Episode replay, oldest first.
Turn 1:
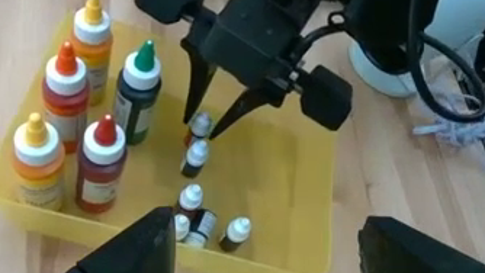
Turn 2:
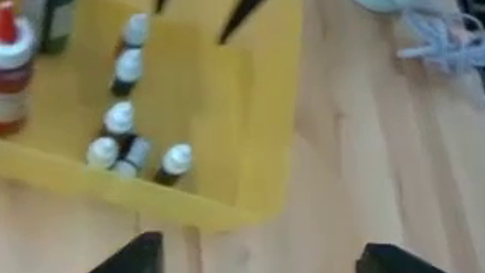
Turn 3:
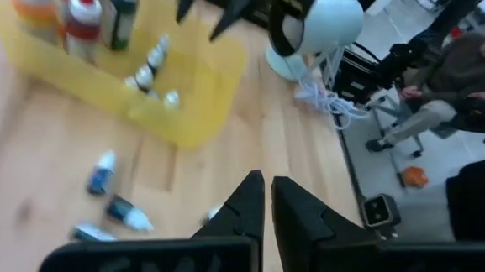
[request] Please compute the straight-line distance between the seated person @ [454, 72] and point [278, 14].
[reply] about 82.5in
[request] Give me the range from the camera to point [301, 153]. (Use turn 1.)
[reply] about 18.9in
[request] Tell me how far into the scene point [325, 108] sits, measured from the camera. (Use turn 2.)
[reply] about 19.1in
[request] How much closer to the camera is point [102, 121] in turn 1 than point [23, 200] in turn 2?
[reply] 2.1in
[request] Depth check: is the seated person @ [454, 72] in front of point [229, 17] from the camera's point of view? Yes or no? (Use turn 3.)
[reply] no
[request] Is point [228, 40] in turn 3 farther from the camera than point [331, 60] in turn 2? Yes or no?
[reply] no
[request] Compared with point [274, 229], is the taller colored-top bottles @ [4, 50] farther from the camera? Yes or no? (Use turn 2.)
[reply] no
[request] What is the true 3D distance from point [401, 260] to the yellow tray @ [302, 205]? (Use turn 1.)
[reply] about 14.1in
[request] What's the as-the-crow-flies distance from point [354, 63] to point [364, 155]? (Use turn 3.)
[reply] about 63.5in
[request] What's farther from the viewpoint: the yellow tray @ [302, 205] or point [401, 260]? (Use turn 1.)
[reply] the yellow tray @ [302, 205]
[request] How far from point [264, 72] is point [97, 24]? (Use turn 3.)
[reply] about 12.5in
